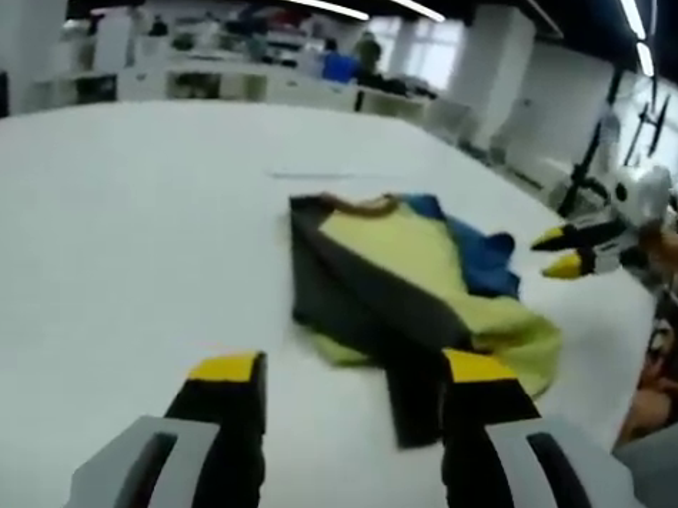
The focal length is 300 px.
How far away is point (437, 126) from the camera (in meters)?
2.495

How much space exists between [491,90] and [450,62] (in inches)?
46.40

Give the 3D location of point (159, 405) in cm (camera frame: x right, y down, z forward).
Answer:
(-11.8, 10.3, 15.7)

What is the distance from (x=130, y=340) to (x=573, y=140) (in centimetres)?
497.3

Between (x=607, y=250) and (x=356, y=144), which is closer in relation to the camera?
(x=607, y=250)

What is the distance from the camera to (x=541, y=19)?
272.6cm

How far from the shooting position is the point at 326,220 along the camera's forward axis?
0.381m

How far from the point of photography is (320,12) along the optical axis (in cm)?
472.2

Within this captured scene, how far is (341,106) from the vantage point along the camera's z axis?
2325 mm

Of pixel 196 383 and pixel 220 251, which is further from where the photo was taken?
pixel 220 251

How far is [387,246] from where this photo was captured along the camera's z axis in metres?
0.361

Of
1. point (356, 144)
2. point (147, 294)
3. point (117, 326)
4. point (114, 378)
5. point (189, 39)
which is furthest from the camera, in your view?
point (189, 39)

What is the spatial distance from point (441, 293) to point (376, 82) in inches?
111.19

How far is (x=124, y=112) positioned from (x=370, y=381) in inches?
34.92

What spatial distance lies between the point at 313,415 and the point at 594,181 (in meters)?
0.982

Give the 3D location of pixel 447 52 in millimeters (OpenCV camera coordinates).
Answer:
(1847, -3413, 4106)

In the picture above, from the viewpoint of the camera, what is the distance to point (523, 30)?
293.6 cm

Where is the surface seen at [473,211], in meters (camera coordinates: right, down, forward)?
(0.256, -0.077, 0.538)

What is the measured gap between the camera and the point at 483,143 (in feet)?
12.302

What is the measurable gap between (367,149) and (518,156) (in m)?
4.310

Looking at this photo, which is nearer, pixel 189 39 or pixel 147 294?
pixel 147 294

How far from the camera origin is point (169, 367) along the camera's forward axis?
18.2 cm

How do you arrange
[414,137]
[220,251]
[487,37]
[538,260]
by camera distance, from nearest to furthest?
1. [220,251]
2. [538,260]
3. [414,137]
4. [487,37]
